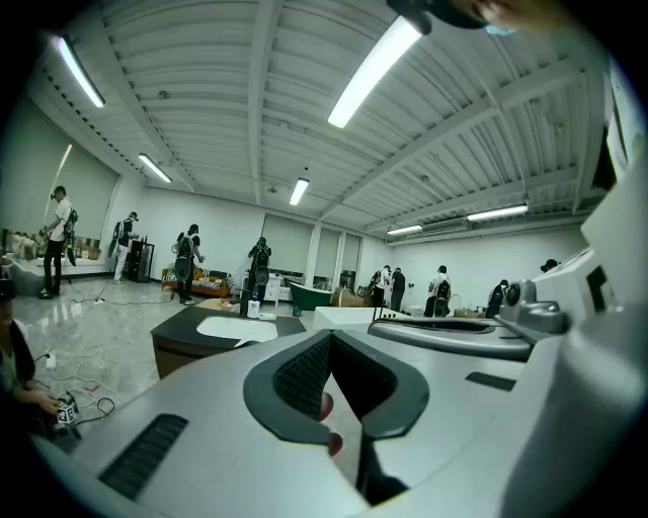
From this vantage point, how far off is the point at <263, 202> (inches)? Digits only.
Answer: 154.9
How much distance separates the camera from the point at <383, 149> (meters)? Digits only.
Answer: 1.767
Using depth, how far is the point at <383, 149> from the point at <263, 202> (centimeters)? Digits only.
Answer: 332.7
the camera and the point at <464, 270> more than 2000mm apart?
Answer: yep
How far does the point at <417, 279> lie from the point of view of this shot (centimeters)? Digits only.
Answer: 441.6
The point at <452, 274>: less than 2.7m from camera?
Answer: nope
